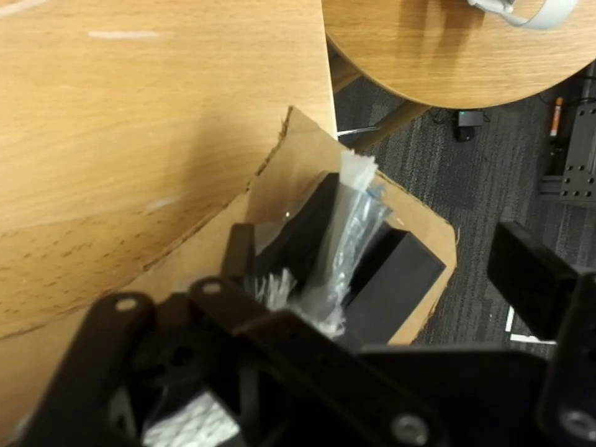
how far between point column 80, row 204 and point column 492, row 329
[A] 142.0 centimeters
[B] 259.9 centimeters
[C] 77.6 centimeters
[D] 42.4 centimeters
A
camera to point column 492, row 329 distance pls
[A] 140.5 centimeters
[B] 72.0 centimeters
A
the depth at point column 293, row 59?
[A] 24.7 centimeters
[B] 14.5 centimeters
A
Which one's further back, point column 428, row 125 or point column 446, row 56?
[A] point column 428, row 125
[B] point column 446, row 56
A
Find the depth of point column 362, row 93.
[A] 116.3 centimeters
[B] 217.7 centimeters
A
